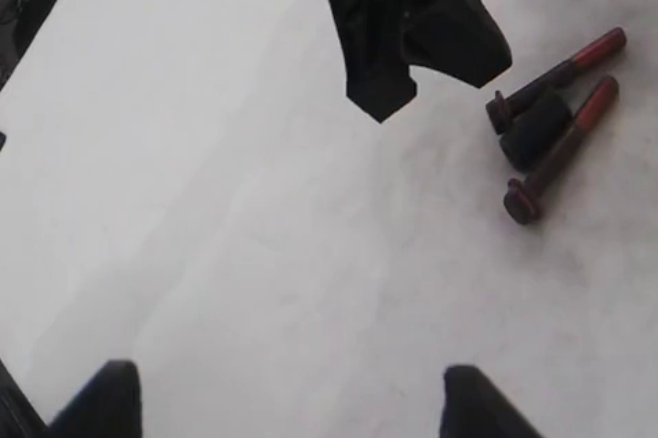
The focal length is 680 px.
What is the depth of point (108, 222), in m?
0.49
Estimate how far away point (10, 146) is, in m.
0.61
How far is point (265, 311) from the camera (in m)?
0.38
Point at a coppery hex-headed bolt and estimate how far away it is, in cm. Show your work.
Position in the image: (524, 194)
Edge pixels: (512, 217), (602, 78)
Size in the image = sqrt((602 - 512)**2 + (217 - 78)**2) = 166 px
Actual size ~ 8.0 cm
Depth = focal length * actual size / size in the image = 680 * 8.0 / 166 = 32.8 cm
